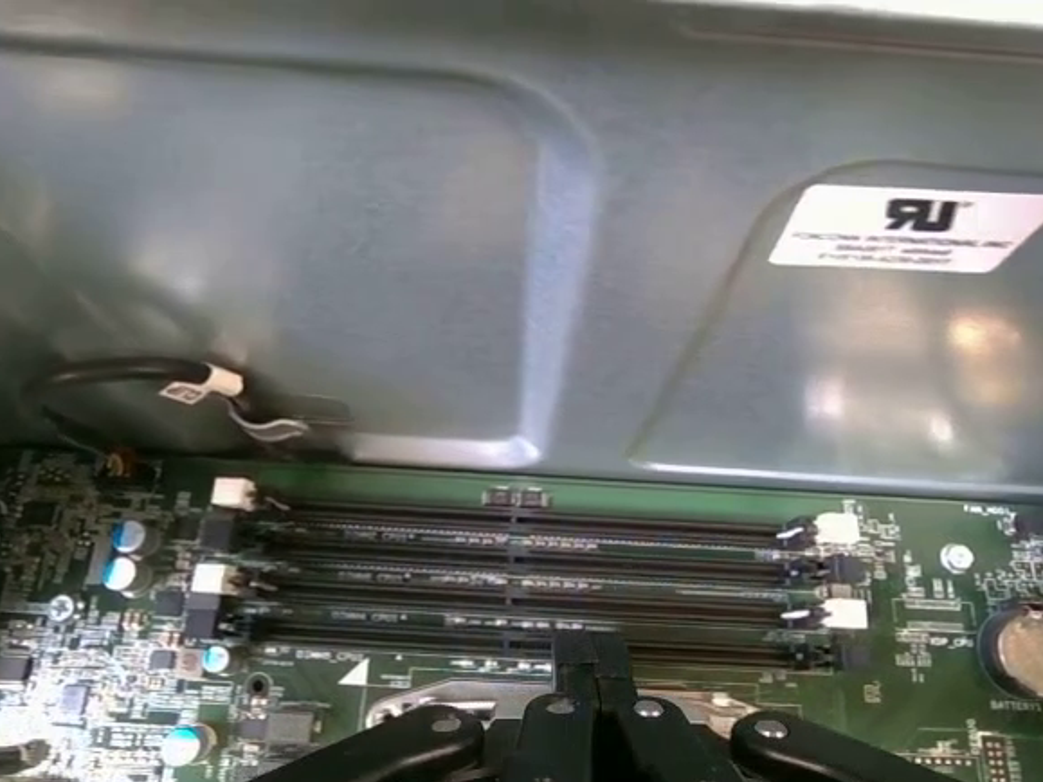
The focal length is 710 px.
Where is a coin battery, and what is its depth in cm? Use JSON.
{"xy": [1018, 654], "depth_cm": 17.4}
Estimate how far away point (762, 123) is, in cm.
7.1
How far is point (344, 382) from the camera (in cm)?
15.1
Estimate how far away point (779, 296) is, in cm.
10.3
